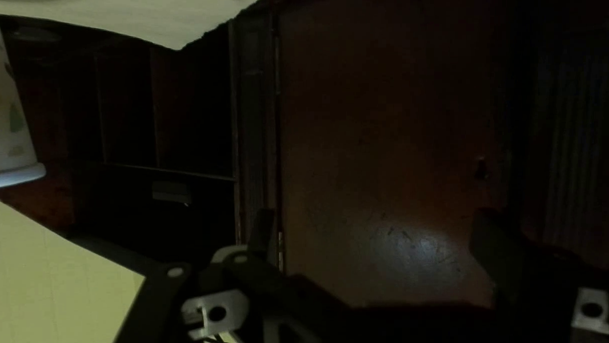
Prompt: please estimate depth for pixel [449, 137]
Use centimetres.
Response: 18.4 cm

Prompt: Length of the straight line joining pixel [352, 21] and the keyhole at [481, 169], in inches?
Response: 4.5 in

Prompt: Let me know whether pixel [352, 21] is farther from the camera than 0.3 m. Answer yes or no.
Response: No

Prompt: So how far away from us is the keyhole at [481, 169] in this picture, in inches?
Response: 6.9 in

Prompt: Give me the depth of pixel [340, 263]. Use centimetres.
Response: 24.2 cm

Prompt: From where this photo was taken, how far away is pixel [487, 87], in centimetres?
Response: 17.0 cm

